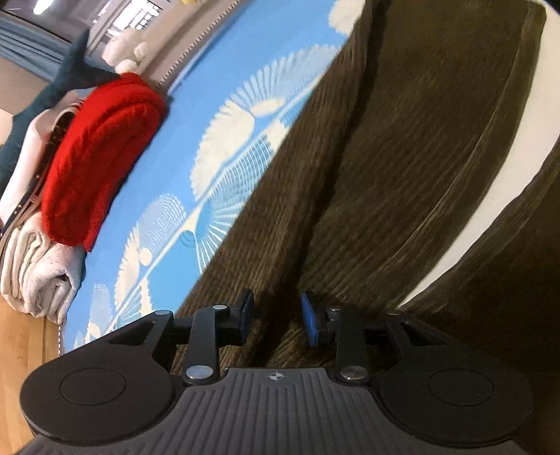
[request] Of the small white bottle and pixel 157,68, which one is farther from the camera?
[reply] There isn't a small white bottle in this view.
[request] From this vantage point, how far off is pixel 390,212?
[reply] 15.3 cm
